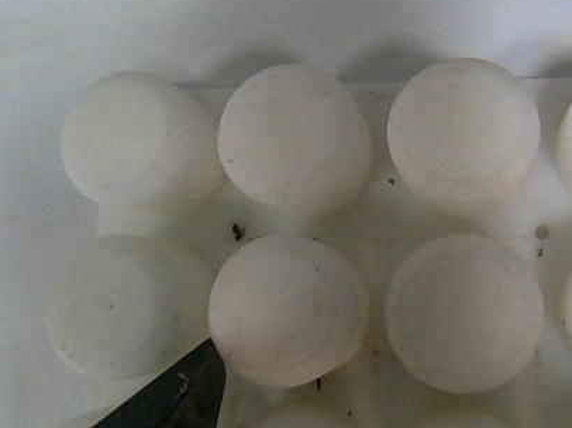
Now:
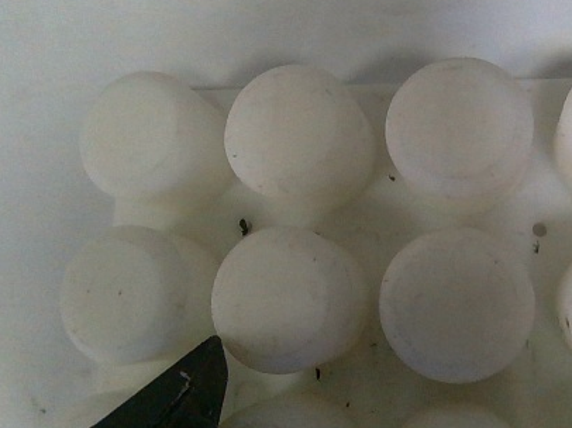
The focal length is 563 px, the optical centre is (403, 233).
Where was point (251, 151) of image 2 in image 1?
moved
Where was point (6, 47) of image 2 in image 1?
out of view
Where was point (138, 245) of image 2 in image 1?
moved
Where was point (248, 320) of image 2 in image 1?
moved
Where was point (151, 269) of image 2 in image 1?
moved
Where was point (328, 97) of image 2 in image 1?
moved
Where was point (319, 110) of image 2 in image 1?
moved
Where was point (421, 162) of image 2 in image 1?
moved
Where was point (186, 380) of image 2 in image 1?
on the gripper
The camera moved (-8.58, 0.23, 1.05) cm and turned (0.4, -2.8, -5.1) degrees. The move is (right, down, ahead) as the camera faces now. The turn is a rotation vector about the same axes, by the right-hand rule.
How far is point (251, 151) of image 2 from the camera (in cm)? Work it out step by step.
In image 1: it moved, so can't triangulate
Depth ≈ 9.8 cm
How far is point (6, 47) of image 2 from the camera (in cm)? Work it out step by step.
In image 1: out of view, so can't triangulate
Depth ≈ 13.7 cm
